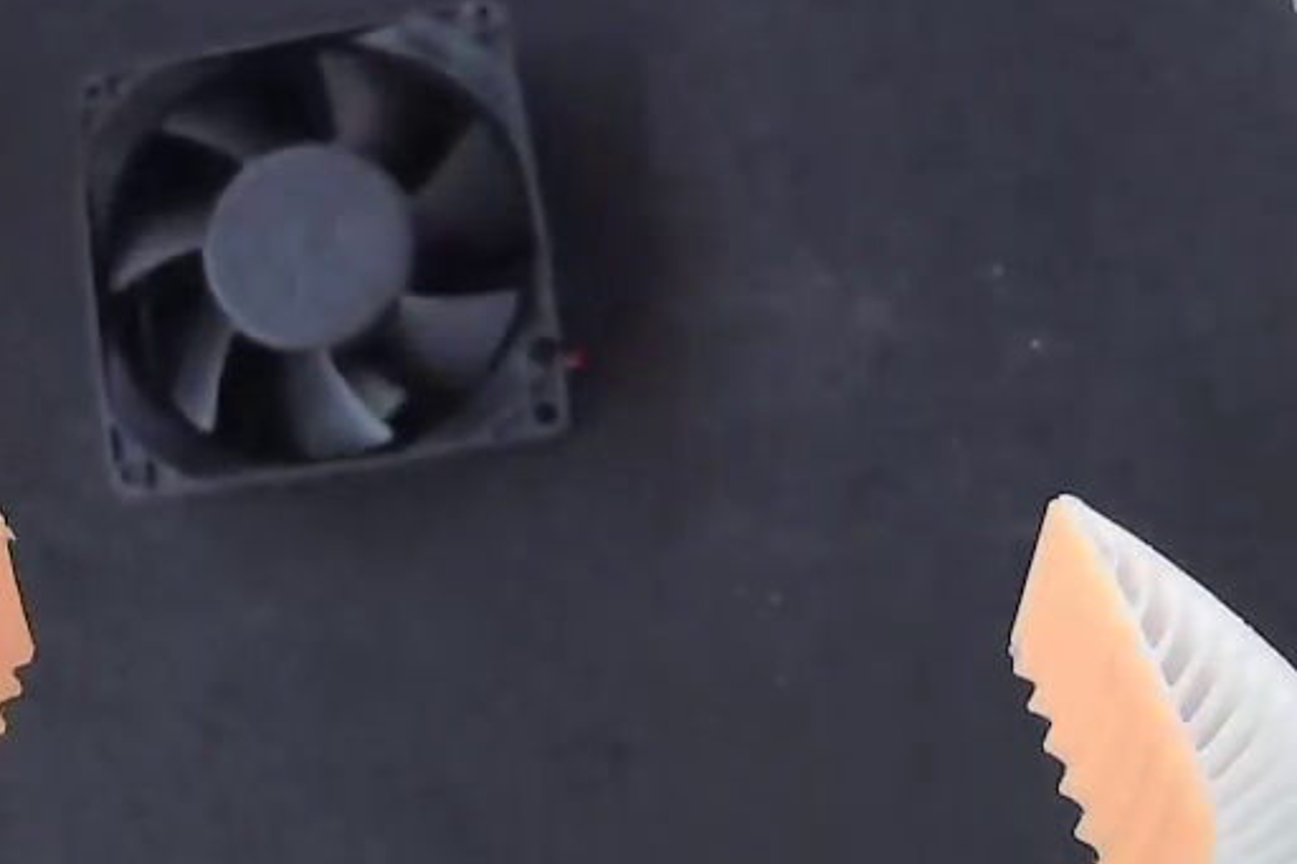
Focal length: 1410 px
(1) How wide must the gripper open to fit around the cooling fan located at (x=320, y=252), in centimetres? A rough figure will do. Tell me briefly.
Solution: In reality, the cooling fan located at (x=320, y=252) is 9cm wide.
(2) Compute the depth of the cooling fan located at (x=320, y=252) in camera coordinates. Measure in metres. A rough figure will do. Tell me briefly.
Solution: The cooling fan located at (x=320, y=252) is at a depth of 0.27m.
